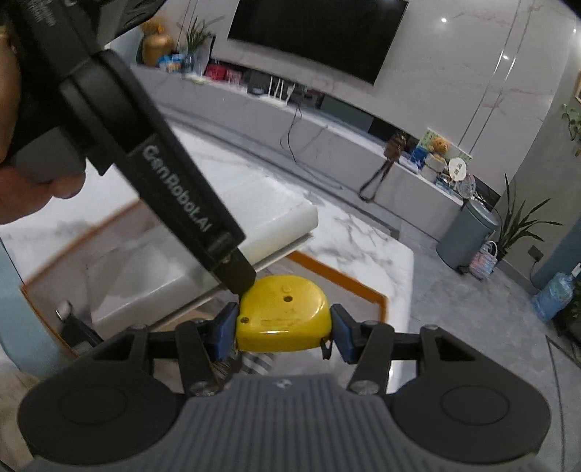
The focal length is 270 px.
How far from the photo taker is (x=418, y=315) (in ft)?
3.566

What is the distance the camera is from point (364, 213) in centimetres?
160.4

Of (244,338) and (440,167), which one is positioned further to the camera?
(440,167)

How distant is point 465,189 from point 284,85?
1.496 meters

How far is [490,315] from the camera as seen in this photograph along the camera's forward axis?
1.263m

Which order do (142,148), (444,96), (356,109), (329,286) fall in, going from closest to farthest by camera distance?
(142,148) < (329,286) < (444,96) < (356,109)

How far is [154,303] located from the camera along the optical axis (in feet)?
0.393

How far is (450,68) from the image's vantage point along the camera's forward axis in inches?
52.17

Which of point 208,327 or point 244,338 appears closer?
point 208,327

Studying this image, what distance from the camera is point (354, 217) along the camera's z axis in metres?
0.636

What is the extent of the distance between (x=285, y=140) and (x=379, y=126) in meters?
0.681

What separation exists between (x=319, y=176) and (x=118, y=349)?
5.828 feet

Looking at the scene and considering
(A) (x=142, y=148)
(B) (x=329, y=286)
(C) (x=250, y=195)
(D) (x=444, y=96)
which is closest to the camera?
(A) (x=142, y=148)

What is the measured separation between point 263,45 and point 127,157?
2.122m

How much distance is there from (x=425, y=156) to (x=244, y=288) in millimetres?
1887

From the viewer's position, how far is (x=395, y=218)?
1.715 metres

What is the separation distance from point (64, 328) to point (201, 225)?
0.243 m

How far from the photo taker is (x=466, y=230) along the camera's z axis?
1378 mm

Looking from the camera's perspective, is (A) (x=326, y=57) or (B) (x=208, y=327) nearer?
(B) (x=208, y=327)

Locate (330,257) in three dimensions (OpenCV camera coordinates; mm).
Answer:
(73, 39, 495)

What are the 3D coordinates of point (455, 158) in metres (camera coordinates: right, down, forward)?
(1.125, -0.540, 1.576)

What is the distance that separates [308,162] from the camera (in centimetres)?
181.5

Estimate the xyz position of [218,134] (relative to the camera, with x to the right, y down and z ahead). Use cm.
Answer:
(-51.1, -73.0, 182.7)
